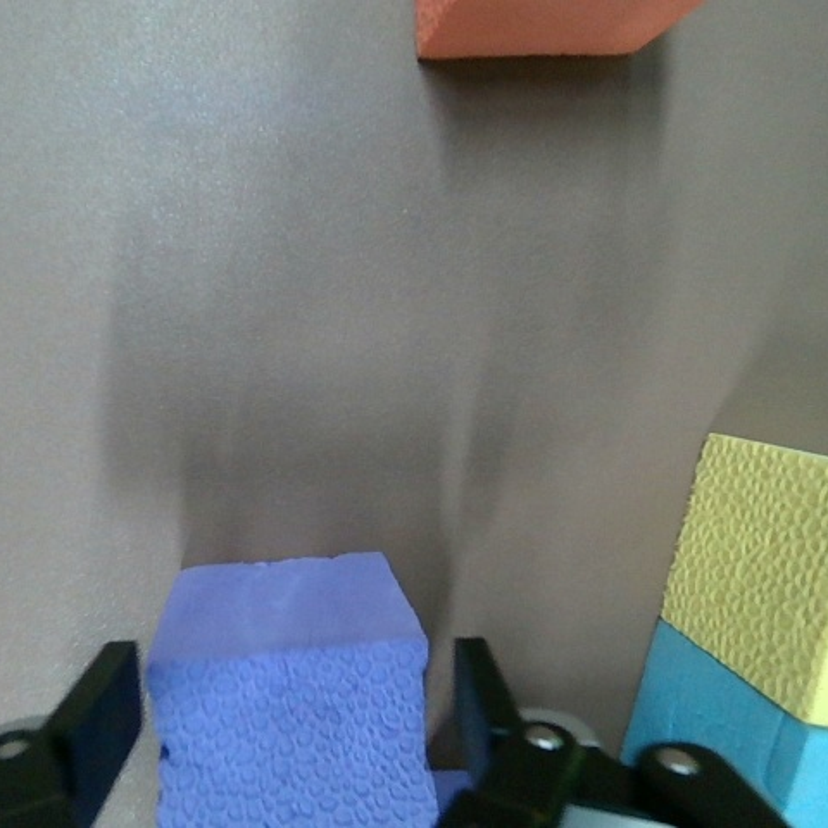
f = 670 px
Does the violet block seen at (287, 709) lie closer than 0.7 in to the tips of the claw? Nope.
